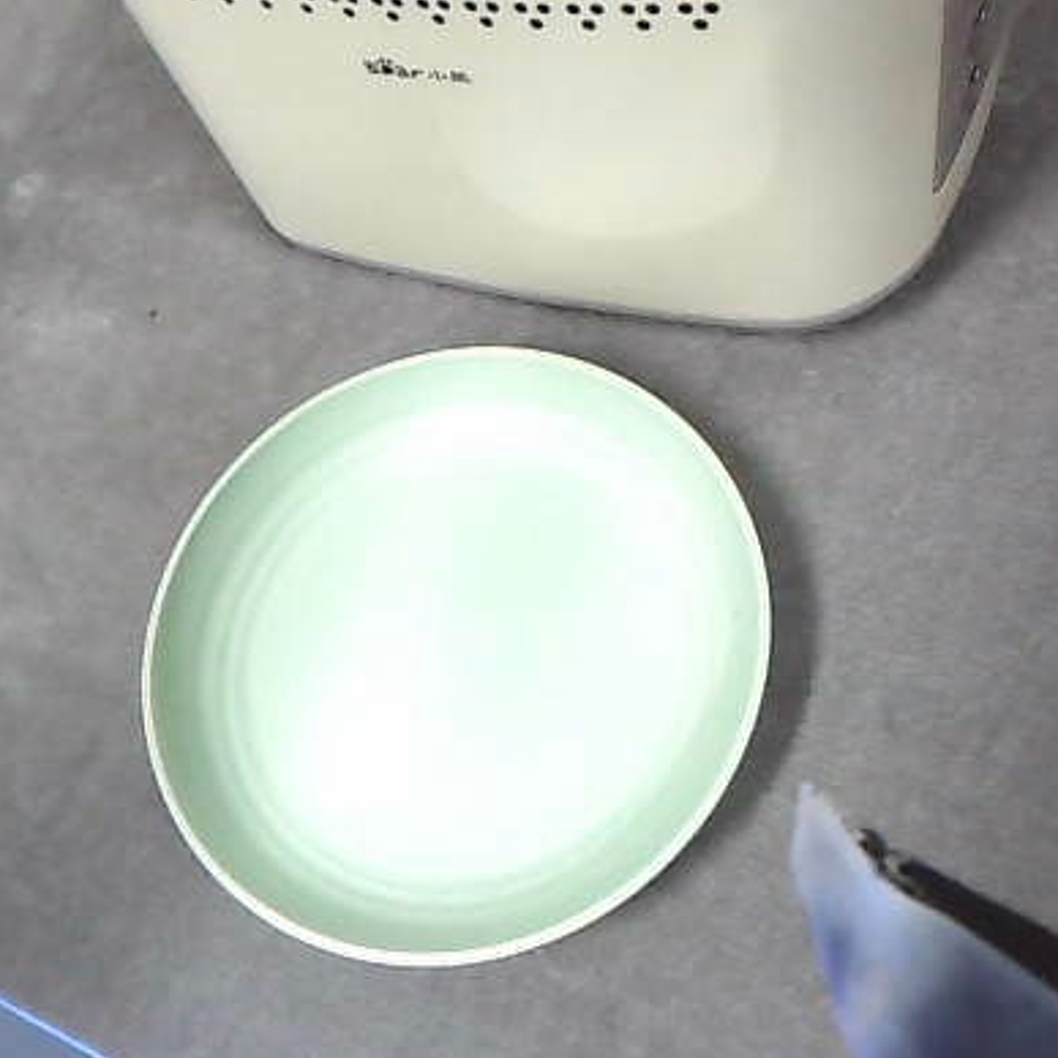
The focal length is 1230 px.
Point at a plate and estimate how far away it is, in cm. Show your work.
Pixel: (448, 642)
Opposite edges: (143, 658), (770, 658)
Size in pixels = 770 - 143 = 627 px
Actual size: about 19.8 cm
Distance from the camera = focal length * actual size / size in pixels = 1230 * 19.8 / 627 = 38.8 cm
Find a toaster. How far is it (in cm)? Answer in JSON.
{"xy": [584, 121], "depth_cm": 32.3}
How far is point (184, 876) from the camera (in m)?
0.40
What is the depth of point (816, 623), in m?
0.37
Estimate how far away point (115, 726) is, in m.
0.43
